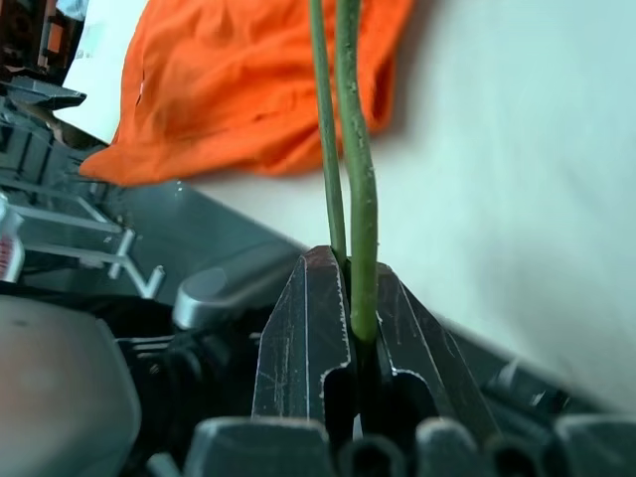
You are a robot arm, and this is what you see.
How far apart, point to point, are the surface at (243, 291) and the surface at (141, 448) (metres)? They're about 0.214 metres apart.
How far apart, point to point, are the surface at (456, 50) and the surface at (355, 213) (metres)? They're about 0.175 metres apart.
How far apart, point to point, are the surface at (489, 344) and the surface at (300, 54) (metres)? They're about 0.198 metres apart.
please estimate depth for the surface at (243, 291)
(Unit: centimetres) I'd estimate 46.0 centimetres.
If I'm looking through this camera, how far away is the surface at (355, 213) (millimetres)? Estimated at 63 millimetres.
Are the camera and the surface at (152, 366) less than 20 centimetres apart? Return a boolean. False
